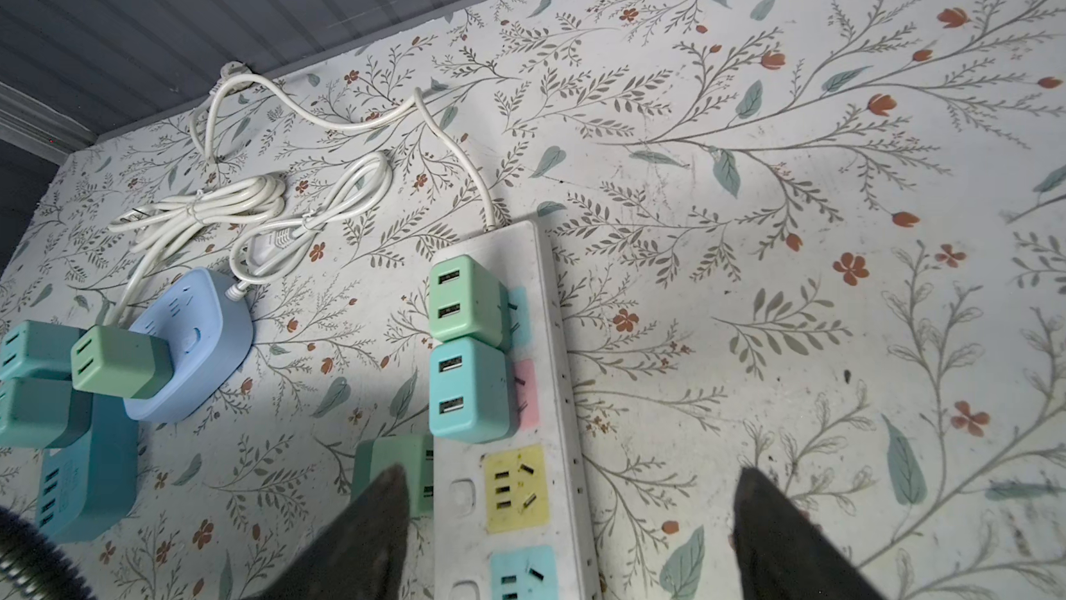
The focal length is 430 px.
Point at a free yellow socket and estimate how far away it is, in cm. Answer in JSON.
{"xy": [518, 506], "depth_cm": 21.6}
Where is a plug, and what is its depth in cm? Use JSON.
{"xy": [472, 391], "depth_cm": 19.7}
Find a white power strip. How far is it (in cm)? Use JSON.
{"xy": [514, 249], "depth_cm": 27.4}
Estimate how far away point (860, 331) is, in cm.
22.5
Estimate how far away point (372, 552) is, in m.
0.078
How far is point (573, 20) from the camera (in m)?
0.388
